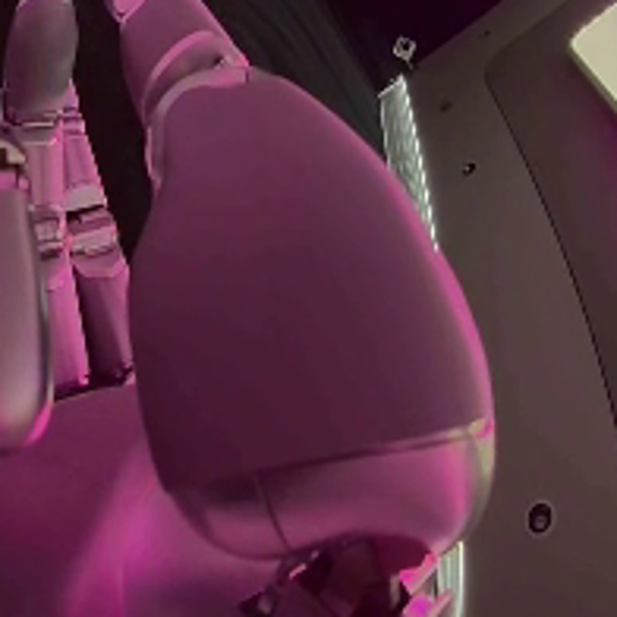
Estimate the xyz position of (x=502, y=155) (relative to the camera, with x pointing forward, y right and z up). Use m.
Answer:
(2.032, 0.987, 0.527)

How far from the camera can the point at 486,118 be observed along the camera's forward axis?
86.34 inches

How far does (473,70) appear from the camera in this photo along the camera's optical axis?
7.926ft

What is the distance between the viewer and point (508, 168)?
197.7 centimetres

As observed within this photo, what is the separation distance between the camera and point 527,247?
69.41 inches

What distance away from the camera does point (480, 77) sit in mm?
2356

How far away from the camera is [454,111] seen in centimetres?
237.0

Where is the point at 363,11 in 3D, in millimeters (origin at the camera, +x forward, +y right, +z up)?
(2633, 460, 1557)

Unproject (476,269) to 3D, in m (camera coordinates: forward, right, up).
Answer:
(1.875, 0.738, 0.099)

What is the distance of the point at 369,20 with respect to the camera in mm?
2671

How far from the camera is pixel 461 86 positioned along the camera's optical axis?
2.431 m

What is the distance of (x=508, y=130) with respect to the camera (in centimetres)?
205.9
